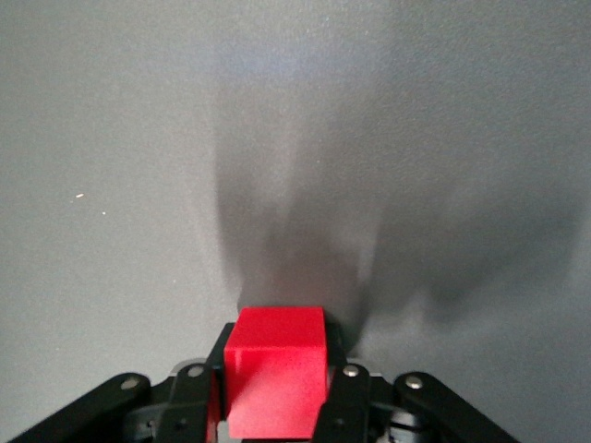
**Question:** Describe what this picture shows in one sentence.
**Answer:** A black gripper holds a red block in front of a plain grey surface with soft shadows on it.

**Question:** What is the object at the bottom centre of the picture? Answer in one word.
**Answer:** Cube

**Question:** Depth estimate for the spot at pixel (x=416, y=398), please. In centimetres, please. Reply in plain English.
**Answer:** Close to 10.1 centimeters.

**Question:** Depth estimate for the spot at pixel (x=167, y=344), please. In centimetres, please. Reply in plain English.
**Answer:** Close to 17.0 centimeters.

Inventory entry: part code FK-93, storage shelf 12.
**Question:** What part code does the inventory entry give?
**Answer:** The part code is FK-93.

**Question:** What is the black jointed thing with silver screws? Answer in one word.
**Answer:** Gripper

